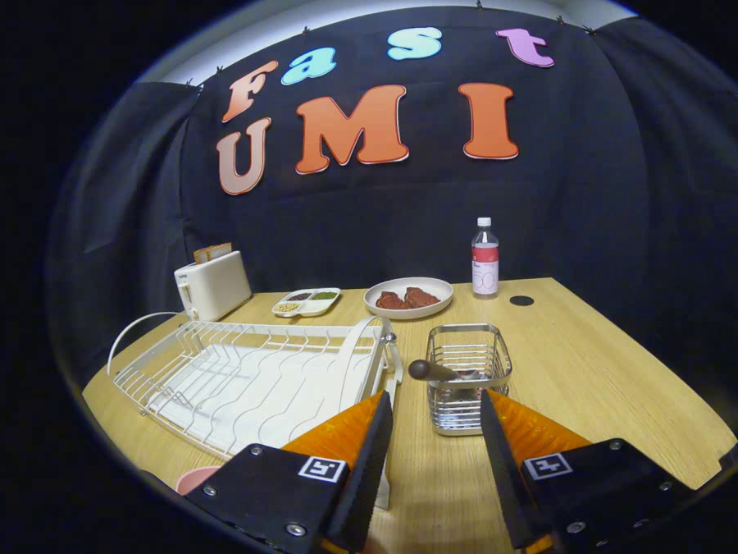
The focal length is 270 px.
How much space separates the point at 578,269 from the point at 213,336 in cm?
95.8

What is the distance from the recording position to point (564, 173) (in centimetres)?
53.8

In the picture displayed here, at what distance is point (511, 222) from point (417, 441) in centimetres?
63.6

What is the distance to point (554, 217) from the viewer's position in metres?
0.584

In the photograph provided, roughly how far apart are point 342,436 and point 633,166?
0.971 m

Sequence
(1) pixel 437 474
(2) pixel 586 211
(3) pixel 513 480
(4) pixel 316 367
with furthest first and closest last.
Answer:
(2) pixel 586 211
(4) pixel 316 367
(1) pixel 437 474
(3) pixel 513 480

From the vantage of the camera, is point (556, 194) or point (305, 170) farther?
point (305, 170)

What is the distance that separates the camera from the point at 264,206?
0.805 metres

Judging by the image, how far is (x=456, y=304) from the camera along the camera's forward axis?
1.733 ft

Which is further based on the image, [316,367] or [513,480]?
[316,367]

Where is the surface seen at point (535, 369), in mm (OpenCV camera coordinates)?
(201, 135, 268)

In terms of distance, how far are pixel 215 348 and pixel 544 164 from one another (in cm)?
91.3

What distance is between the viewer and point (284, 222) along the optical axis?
799 mm

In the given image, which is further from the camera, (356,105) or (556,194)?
(356,105)

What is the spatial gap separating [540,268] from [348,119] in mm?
745

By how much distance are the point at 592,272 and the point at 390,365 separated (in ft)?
2.237

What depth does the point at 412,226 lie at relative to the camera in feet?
2.291

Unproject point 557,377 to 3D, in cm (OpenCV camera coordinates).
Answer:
(21.5, 14.0, 23.9)

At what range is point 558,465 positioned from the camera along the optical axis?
47mm

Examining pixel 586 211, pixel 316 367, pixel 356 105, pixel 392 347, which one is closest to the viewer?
pixel 392 347

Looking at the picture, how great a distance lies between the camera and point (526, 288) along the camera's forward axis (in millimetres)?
546

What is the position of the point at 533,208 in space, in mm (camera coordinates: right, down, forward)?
(425, -219, 596)

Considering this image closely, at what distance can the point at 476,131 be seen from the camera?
1.896 feet
